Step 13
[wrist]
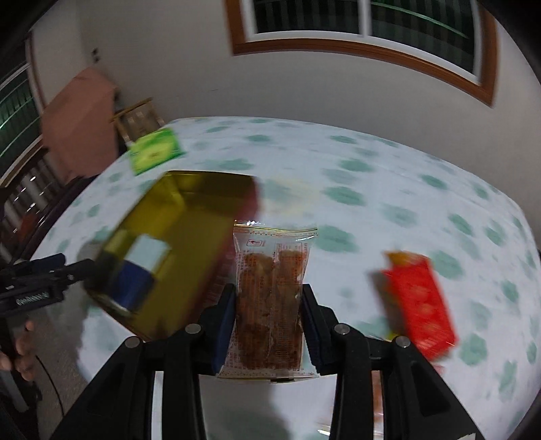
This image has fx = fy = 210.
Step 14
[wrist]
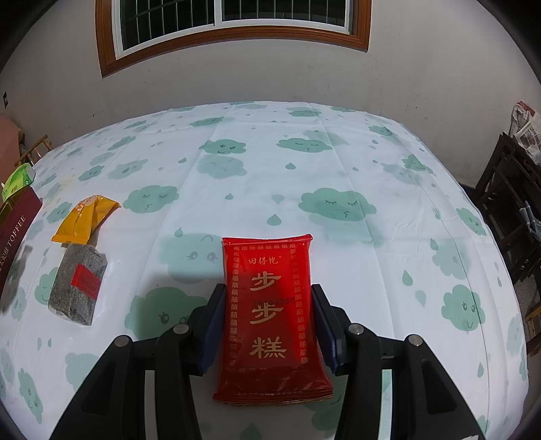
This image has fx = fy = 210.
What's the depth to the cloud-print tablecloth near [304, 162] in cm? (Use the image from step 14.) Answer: approximately 22.8 centimetres
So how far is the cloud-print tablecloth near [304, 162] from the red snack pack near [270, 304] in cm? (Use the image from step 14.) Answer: approximately 17.7 centimetres
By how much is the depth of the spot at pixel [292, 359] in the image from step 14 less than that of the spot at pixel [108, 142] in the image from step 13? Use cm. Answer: 139.4 centimetres
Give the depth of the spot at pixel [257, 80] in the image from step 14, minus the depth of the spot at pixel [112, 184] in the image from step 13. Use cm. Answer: 42.6 centimetres
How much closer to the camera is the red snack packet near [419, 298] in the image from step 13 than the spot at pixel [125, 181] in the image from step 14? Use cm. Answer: 6.0 centimetres
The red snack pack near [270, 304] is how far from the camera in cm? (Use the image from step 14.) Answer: approximately 10.5 centimetres
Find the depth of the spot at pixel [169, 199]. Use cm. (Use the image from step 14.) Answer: approximately 18.8 centimetres
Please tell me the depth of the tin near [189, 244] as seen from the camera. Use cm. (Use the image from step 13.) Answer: approximately 27.5 centimetres
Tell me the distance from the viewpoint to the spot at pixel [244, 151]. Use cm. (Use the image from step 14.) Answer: approximately 24.6 centimetres
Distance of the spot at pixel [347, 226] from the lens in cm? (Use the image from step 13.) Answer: approximately 26.9 centimetres
